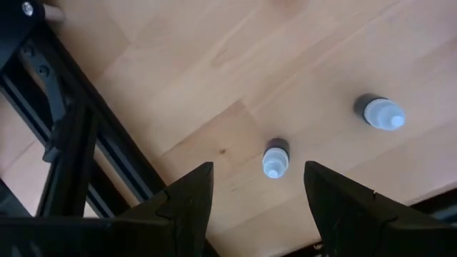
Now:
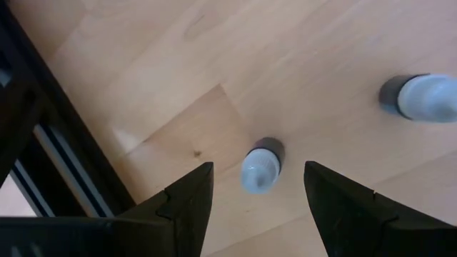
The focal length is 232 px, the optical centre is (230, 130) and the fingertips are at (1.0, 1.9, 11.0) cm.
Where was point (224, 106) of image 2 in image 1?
[243, 115]
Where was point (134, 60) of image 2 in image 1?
[170, 82]
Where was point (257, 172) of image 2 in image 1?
[274, 165]
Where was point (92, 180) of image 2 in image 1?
[139, 176]
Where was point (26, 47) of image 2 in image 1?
[78, 73]
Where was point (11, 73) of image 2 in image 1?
[75, 98]
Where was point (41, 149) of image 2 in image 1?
[99, 156]
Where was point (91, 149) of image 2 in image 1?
[135, 152]
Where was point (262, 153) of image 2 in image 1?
[276, 151]
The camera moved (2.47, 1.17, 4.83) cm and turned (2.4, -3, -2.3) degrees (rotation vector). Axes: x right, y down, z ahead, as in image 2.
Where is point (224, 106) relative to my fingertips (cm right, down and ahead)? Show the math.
Match in image 1: (243, 115)
Lens distortion: small
Corrected for the turn = (243, 115) rotated by (-2.4, 3, 2.3) degrees = (256, 125)
Shift in x = 256 - 224 = 32 px
Pixels from centre = 256 - 230 = 26 px
Depth = (focal length * move right - pixels from centre * move ahead) / shift = (232 * 2.47 - 26 * 4.83) / 32 = (573.04 - 125.58) / 32 = 447.46 / 32 = 14.0 cm
Right of the camera = (x - centre x) * depth / focal length = (224 - 230) * 14.0 / 232 = -0.4 cm
Down from the camera = (y - centre y) * depth / focal length = (106 - 130) * 14.0 / 232 = -1.4 cm
From the fingertips = (right, down, depth) - fingertips = (-0.4, -1.4, 14.0) - (1.0, 1.9, 11.0) = (-1.4, -3.3, 3.0) cm
If I closed now, would that point be between the fingertips? no
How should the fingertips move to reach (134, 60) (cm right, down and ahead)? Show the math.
Match in image 1: (170, 82)
Lens distortion: small
Corrected for the turn = (170, 82) rotated by (-2.4, 3, 2.3) degrees = (185, 90)
Shift in x = 185 - 134 = 51 px
Pixels from centre = 185 - 230 = -45 px
Depth = (focal length * move right - pixels from centre * move ahead) / shift = (232 * 2.47 - (-45) * 4.83) / 51 = (573.04 - (-217.35)) / 51 = 790.39 / 51 = 15.5 cm
Right of the camera = (x - centre x) * depth / focal length = (134 - 230) * 15.5 / 232 = -6.4 cm
Down from the camera = (y - centre y) * depth / focal length = (60 - 130) * 15.5 / 232 = -4.7 cm
From the fingertips = (right, down, depth) - fingertips = (-6.4, -4.7, 15.5) - (1.0, 1.9, 11.0) = (-7.4, -6.6, 4.5) cm
If I closed now, would that point be between the fingertips? no
